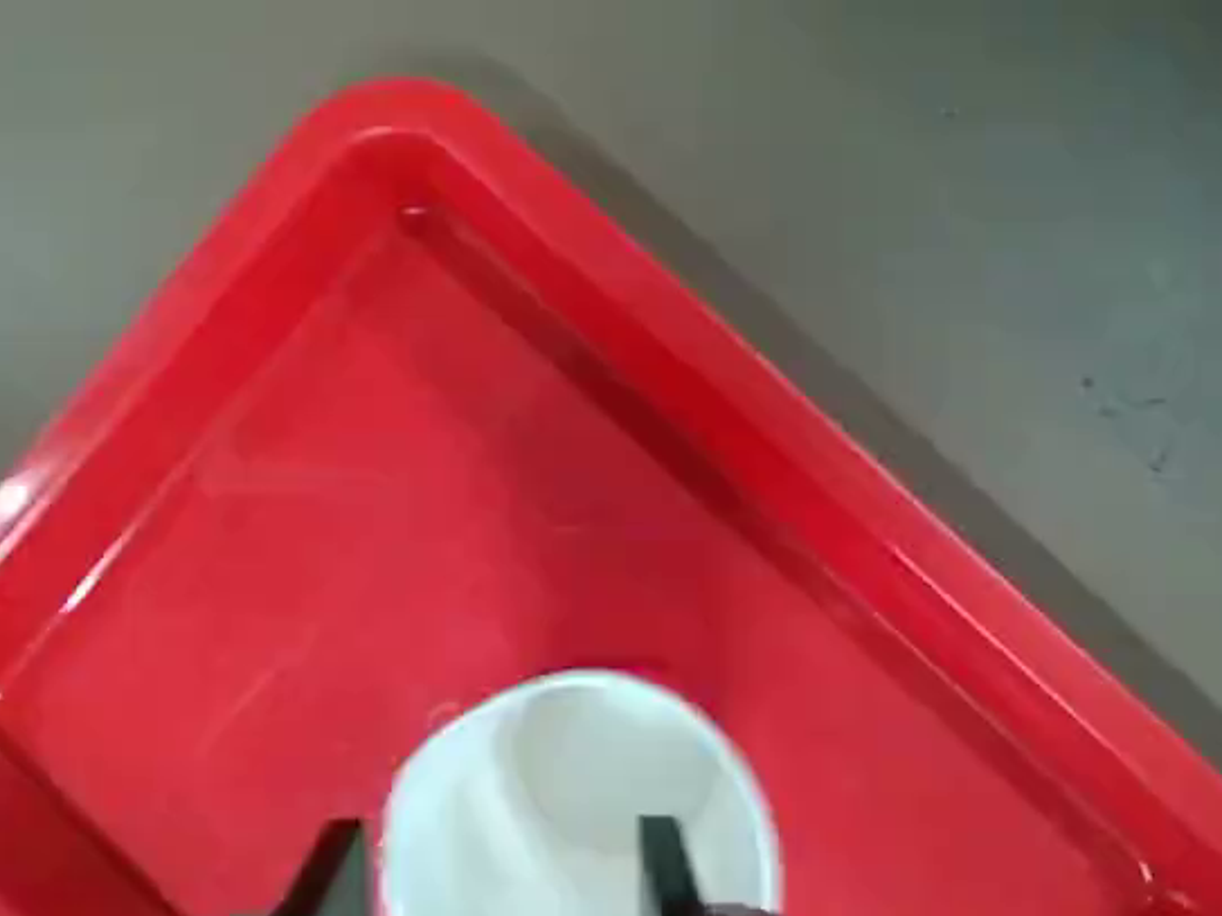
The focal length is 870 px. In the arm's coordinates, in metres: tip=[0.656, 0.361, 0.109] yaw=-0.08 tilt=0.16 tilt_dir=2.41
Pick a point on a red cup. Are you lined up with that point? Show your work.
Red cup: pixel (554, 752)
Spot straight below the gripper: (552, 764)
Error right in the image ≈ 0.001 m
Error up in the image ≈ 0.003 m
Image right, in the arm's axes = (cos(yaw), sin(yaw)) = (cos(-0.08), sin(-0.08)) = (0.997, -0.080)
Image up, in the arm's axes = (-sin(yaw), cos(yaw)) = (0.080, 0.997)
Move = error right × image right + error up × image up = 0.001 × (0.997, -0.080) + 0.003 × (0.080, 0.997) = (0.001, 0.003) m
Goal = tip + move = (0.656, 0.361) + (0.001, 0.003) = (0.657, 0.364) m
Distance to move = √(0.001² + 0.003²) = 0.003 m
Lined up (within 0.02 m)? 0.003 < 0.02, so yes
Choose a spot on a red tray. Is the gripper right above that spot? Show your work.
Red tray: pixel (307, 543)
Spot straight below the gripper: (552, 764)
Error right in the image ≈ -0.079 m
Error up in the image ≈ 0.054 m
Image right, in the arm's axes = (cos(yaw), sin(yaw)) = (cos(-0.08), sin(-0.08)) = (0.997, -0.080)
Image up, in the arm's axes = (-sin(yaw), cos(yaw)) = (0.080, 0.997)
Move = error right × image right + error up × image up = -0.079 × (0.997, -0.080) + 0.054 × (0.080, 0.997) = (-0.074, 0.060) m
Goal = tip + move = (0.656, 0.361) + (-0.074, 0.060) = (0.582, 0.421) m
Distance to move = √((-0.074)² + 0.060²) = 0.095 m
Lined up (within 0.02 m)? 0.095 ≥ 0.02, so no
